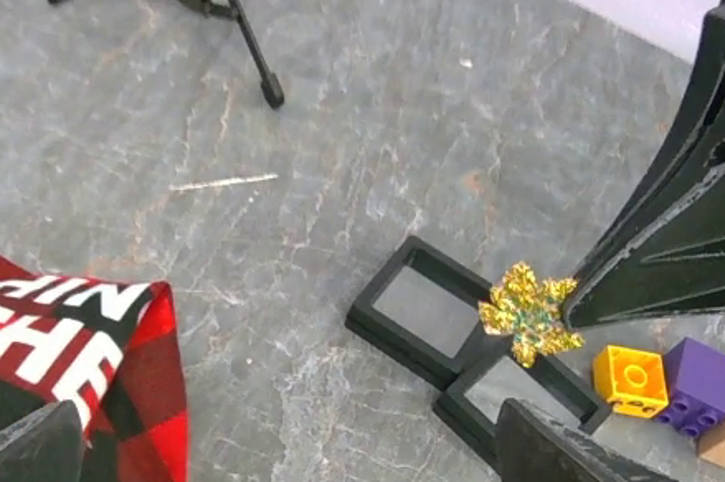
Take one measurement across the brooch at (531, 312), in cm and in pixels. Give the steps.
Physical size ~ 4.0 cm
Edges: (513, 266), (549, 355)
Apparent size = sqrt((549 - 513)**2 + (355 - 266)**2) = 96 px
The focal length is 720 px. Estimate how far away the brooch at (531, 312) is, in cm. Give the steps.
Depth = focal length * physical size / apparent size = 720 * 4.0 / 96 = 30.0 cm
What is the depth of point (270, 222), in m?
0.44
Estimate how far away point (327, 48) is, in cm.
53.8
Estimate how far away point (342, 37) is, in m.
0.55
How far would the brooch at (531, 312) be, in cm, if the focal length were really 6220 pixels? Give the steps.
Depth = focal length * physical size / apparent size = 6220 * 4.0 / 96 = 259.2 cm
